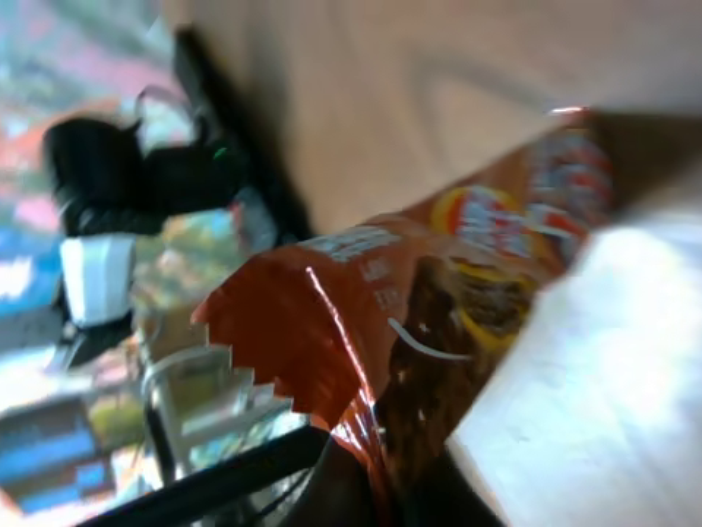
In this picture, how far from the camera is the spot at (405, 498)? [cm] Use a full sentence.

The estimated depth of the spot at (405, 498) from the camera is 6.5 cm.

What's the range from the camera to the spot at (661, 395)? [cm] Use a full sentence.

The photo places the spot at (661, 395) at a depth of 16.5 cm.

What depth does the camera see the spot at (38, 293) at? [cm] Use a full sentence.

The depth of the spot at (38, 293) is 127.9 cm.

